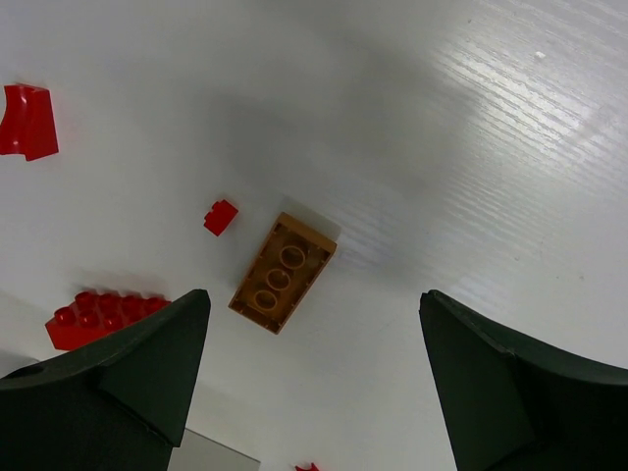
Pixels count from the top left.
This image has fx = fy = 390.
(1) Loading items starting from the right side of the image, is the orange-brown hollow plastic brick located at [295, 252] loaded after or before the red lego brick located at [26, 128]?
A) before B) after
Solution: A) before
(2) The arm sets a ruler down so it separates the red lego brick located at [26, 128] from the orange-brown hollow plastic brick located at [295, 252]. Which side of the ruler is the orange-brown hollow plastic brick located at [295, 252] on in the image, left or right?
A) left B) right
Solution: B) right
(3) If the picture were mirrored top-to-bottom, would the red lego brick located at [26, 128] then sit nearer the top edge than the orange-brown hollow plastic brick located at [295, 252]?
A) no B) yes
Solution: A) no
